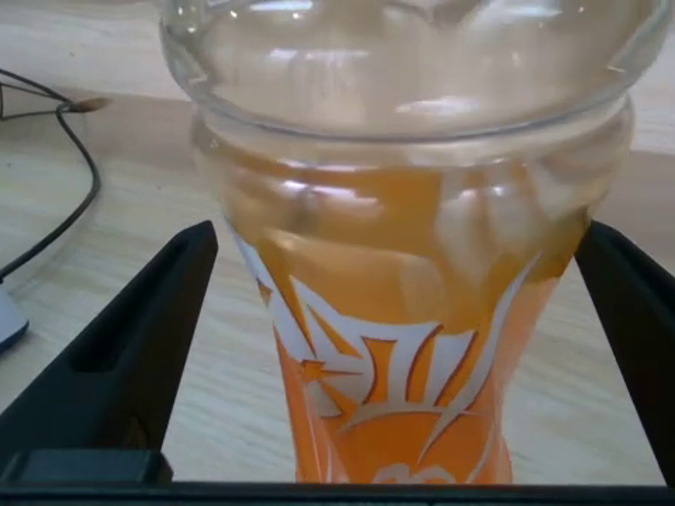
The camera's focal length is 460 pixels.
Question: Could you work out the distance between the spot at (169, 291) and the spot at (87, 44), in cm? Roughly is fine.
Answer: 58 centimeters

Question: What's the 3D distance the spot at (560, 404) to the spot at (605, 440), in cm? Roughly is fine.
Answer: 2 centimeters

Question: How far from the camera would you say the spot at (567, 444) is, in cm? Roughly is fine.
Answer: 19 centimeters

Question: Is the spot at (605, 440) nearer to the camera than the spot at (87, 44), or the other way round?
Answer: The spot at (605, 440)

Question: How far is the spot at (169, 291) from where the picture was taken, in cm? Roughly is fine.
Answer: 10 centimeters

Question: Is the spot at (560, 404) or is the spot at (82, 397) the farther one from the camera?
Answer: The spot at (560, 404)

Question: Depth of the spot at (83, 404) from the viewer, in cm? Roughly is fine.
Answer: 7 centimeters

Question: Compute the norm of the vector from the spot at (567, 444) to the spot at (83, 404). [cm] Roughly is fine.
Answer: 19 centimeters

